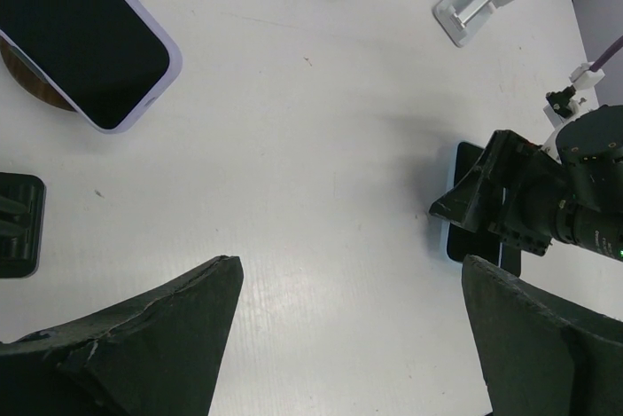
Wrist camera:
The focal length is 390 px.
side offset from the gripper to the phone stand near (39, 92) (m; use signs: + is left): 0.227
the phone stand near (39, 92) forward separation from fingertips along the approach axis (m): 0.162
